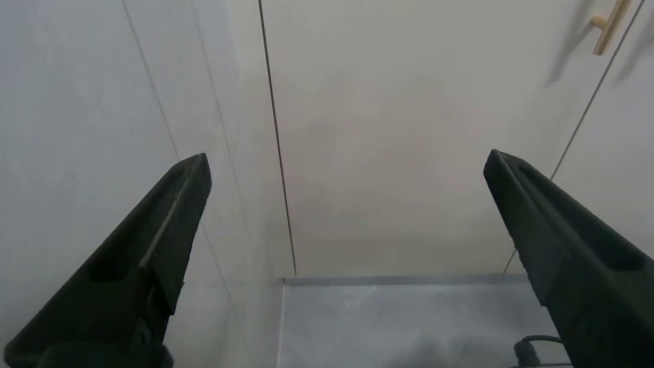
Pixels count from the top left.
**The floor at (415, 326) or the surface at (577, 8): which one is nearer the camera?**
surface at (577, 8)

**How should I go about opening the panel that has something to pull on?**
Grip the bar handle firmly and pull gently.

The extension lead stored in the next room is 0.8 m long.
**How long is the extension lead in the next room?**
0.8 m

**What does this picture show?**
It shows a gripper's two dark jaws in front of pale, closed cabinet-like panels above a grey surface.

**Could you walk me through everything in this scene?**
Two dark gripper jaws reach in from the left and right sides, in front of pale, flat panels separated by thin dark seams. A light brown bar handle is at the top right, and a plain grey surface lies along the bottom. A small dark object with a thin black cord-like loop is partly visible near the lower right.

